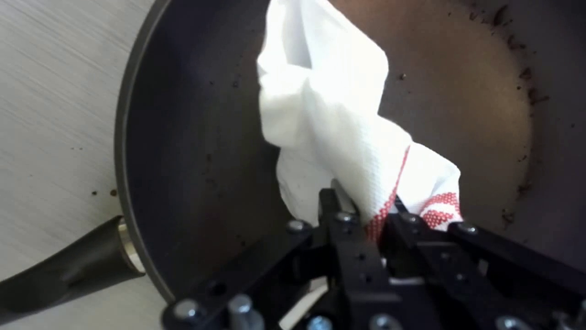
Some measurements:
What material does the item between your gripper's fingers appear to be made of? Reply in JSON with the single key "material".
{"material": "fabric"}

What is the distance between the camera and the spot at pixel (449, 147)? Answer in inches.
Roughly 9.2 inches.

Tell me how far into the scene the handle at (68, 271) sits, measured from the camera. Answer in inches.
Roughly 7.8 inches.

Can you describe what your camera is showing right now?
My gripper is holding a white cloth with red markings inside a dark frying pan that has some dark crumbs in it.

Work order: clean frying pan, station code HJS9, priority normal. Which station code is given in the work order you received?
Station code HJS9

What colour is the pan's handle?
The pan's handle is black.

